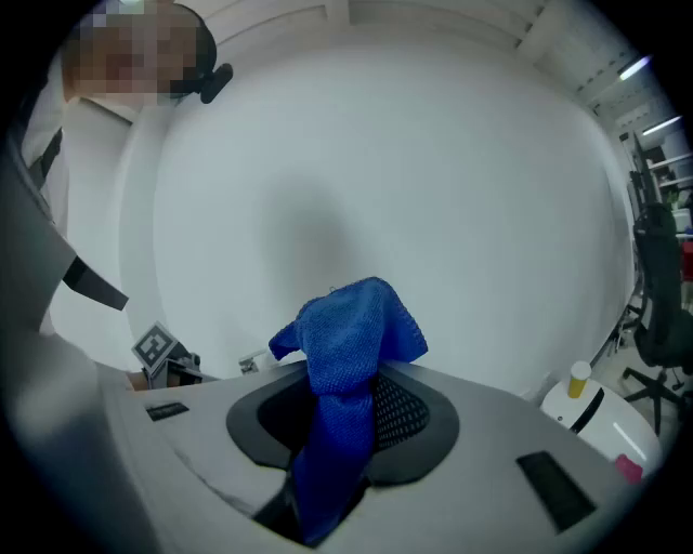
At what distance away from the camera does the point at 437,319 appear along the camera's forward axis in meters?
0.542

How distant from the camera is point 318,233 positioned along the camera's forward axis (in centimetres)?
53.2

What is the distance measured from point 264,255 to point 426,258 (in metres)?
0.562

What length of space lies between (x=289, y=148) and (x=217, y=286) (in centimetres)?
60.8

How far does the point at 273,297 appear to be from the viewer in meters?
0.538

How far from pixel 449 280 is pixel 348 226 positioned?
410 mm

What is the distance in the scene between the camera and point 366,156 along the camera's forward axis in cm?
52.6

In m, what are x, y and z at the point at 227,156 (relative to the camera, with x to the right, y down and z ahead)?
(-0.524, -0.530, 0.530)

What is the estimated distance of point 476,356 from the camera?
53.0 centimetres

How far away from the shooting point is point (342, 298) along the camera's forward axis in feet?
0.355

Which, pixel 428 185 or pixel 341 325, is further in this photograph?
pixel 428 185

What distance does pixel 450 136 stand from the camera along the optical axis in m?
0.524

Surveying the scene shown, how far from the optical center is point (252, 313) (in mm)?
545

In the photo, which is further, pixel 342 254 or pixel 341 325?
pixel 342 254

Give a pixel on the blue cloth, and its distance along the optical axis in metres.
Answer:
(348, 347), 0.084 metres

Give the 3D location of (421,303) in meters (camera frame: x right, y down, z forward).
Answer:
(0.263, 0.096, 0.542)

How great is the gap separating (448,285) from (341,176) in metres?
0.545
